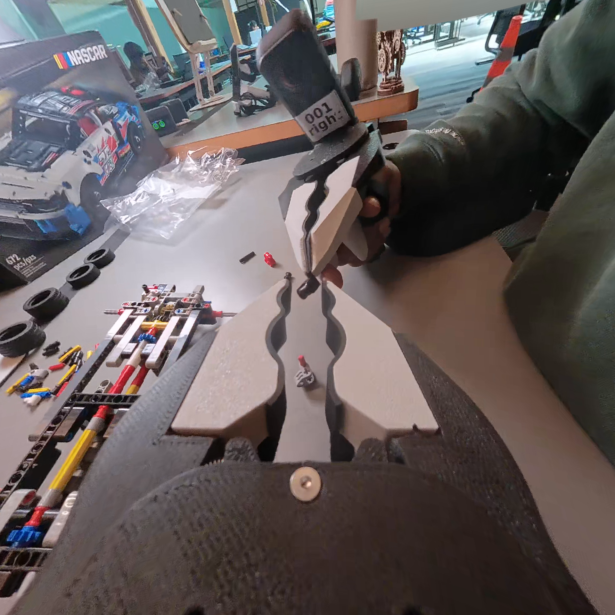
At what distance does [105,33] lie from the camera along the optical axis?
3741 millimetres

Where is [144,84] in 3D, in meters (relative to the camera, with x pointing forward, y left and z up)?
(2.964, 1.875, 2.563)

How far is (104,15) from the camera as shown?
3.73 m

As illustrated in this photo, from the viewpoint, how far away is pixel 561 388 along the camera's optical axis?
169mm

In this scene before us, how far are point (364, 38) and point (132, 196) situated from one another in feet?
1.87

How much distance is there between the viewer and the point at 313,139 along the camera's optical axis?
243 mm

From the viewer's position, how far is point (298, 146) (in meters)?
0.61

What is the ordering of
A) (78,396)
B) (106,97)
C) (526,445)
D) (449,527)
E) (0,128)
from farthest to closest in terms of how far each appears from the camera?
(106,97), (0,128), (78,396), (526,445), (449,527)

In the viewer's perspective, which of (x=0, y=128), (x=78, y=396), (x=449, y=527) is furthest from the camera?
(x=0, y=128)

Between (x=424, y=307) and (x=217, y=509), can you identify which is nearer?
(x=217, y=509)

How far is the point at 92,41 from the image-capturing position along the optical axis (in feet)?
1.48

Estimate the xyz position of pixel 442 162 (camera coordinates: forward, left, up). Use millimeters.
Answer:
(264, -138, 149)

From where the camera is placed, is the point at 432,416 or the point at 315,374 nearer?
the point at 432,416

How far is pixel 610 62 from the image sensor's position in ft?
0.71

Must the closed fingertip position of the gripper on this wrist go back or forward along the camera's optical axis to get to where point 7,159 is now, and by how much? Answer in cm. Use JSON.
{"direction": "forward", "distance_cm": 23.7}

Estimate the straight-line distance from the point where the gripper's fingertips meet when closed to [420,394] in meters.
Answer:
0.09

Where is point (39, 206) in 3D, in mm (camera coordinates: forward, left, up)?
(428, 445, 167)

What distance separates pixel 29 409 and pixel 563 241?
489mm

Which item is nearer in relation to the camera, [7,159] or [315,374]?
[315,374]

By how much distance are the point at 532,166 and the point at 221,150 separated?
536 mm

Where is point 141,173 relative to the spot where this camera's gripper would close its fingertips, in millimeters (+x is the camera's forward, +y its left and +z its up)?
(404, 358, 275)

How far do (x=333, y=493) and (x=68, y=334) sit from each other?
41.0cm

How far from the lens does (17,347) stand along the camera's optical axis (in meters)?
0.30

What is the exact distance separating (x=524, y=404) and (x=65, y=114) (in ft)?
2.38

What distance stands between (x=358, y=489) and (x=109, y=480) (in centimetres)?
5.1

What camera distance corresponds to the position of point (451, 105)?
2583 millimetres

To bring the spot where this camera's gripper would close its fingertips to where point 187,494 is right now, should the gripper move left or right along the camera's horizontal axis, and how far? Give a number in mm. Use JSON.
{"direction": "left", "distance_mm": 23}
